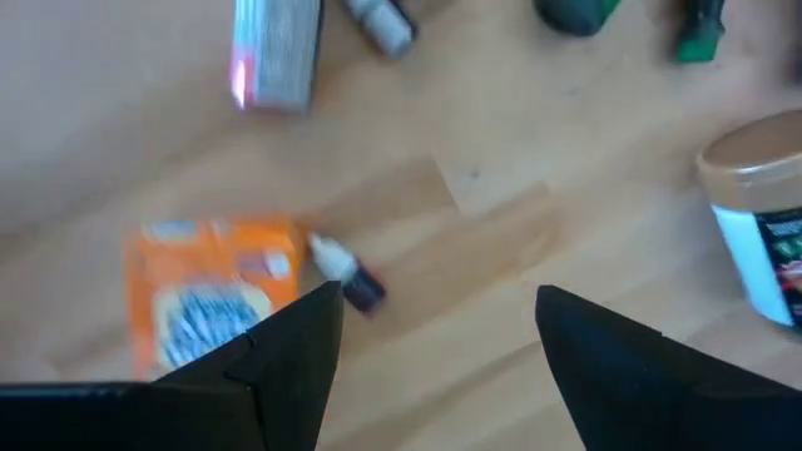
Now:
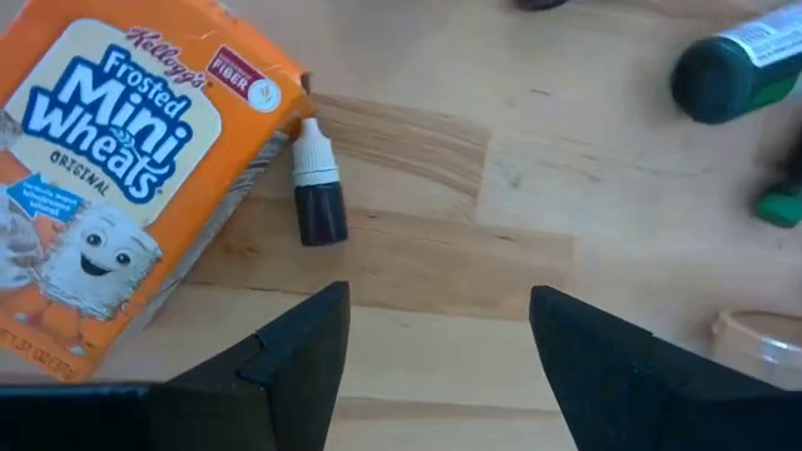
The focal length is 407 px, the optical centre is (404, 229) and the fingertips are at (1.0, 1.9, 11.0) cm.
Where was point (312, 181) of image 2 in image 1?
[341, 277]
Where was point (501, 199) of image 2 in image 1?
[473, 192]
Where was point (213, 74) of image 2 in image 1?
[243, 272]
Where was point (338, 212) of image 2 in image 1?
[370, 280]
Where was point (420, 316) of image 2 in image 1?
[468, 303]
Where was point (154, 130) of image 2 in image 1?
[234, 321]
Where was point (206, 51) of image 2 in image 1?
[230, 263]
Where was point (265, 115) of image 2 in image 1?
[287, 275]
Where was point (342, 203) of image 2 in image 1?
[368, 275]
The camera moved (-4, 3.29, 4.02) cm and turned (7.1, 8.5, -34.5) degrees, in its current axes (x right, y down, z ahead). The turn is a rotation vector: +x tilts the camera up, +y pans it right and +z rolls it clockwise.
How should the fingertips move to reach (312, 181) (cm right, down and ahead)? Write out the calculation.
Match in image 1: (341, 277)
Lens distortion: small
Without the rotation = (341, 277) rotated by (-7.1, -8.5, 34.5) degrees = (247, 264)
Disparity in y = 264 - 181 = 83 px
Pixels from centre = 264 - 229 = 35 px
Depth = (focal length * move down - pixels from centre * move ahead) / disparity = (407 * 3.29 - 35 * 4.02) / 83 = (1339.03 - 140.7) / 83 = 1198.33 / 83 = 14.4 cm
Right of the camera = (x - centre x) * depth / focal length = (312 - 404) * 14.4 / 407 = -3.3 cm
Down from the camera = (y - centre y) * depth / focal length = (181 - 229) * 14.4 / 407 = -1.7 cm
Offset = (right, down, depth) - fingertips = (-3.3, -1.7, 14.4) - (1.0, 1.9, 11.0) = (-4.3, -3.6, 3.4) cm
Is that point where the fingertips would close? no
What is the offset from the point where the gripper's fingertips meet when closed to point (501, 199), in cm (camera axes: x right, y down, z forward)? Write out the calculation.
Match in image 1: (473, 192)
Lens distortion: small
Without the rotation = (473, 192) rotated by (-7.1, -8.5, 34.5) degrees = (409, 267)
Disparity in x = 409 - 501 = -92 px
Pixels from centre = 409 - 404 = 5 px
Depth = (focal length * move right - pixels from centre * move ahead) / disparity = (407 * (-4) - 5 * 4.02) / (-92) = (-1628 - 20.1) / (-92) = -1648.1 / (-92) = 17.9 cm
Right of the camera = (x - centre x) * depth / focal length = (501 - 404) * 17.9 / 407 = 4.3 cm
Down from the camera = (y - centre y) * depth / focal length = (199 - 229) * 17.9 / 407 = -1.3 cm
Offset = (right, down, depth) - fingertips = (4.3, -1.3, 17.9) - (1.0, 1.9, 11.0) = (3.3, -3.2, 6.9) cm
Is that point where the fingertips would close? no
